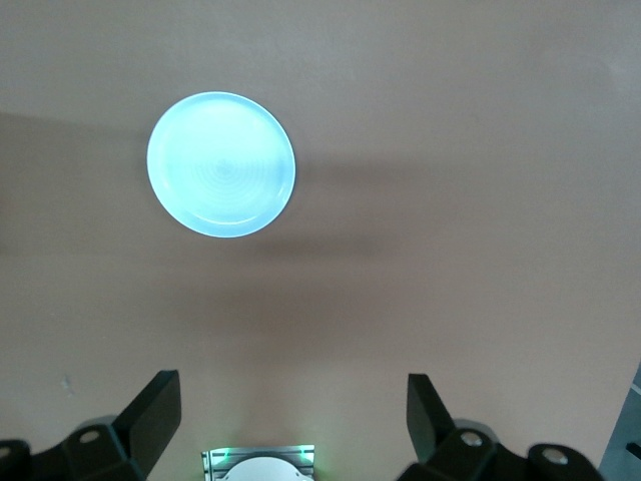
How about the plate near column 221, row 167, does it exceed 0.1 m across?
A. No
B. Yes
B
